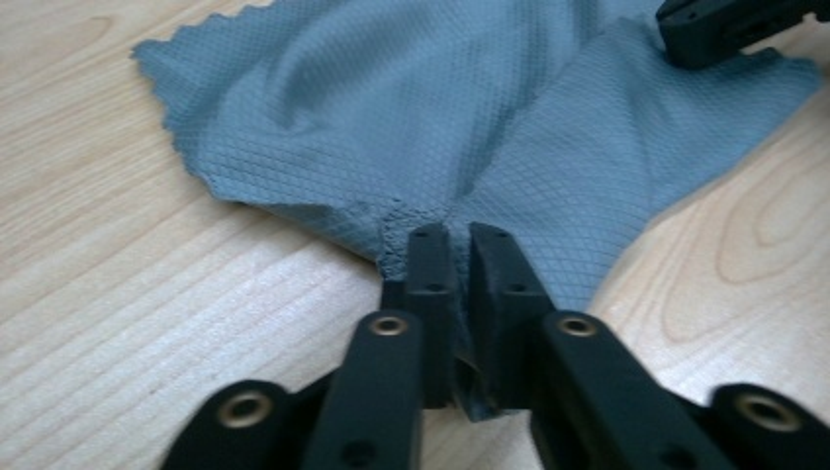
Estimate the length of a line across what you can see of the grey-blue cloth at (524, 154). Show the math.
Physical span: about 18.7 cm
Opposite edges: (181, 154), (744, 154)
Span in the image = 744 - 181 = 563 px
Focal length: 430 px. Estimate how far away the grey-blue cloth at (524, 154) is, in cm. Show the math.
Depth = focal length * physical span / span in the image = 430 * 18.7 / 563 = 14.3 cm
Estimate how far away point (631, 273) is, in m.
0.131
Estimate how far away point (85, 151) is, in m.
0.143
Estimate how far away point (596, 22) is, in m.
0.178
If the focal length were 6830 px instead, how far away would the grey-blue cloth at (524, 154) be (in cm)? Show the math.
Depth = focal length * physical span / span in the image = 6830 * 18.7 / 563 = 226.9 cm
